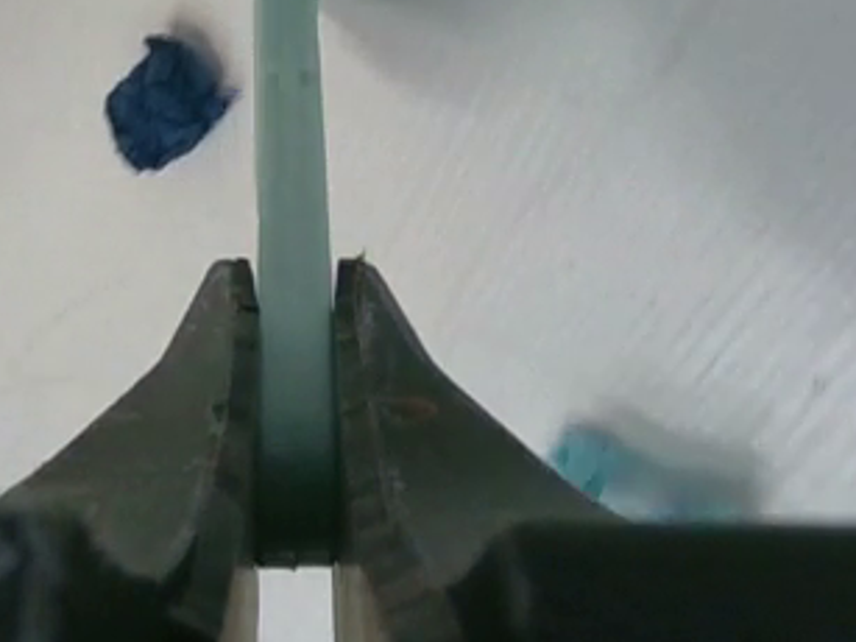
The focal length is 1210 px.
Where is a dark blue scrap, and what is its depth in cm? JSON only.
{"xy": [163, 99], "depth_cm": 31.3}
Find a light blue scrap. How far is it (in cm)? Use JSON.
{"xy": [625, 461], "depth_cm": 27.3}
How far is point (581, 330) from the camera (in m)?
0.27
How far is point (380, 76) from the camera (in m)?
0.29
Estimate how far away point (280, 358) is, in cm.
10.9
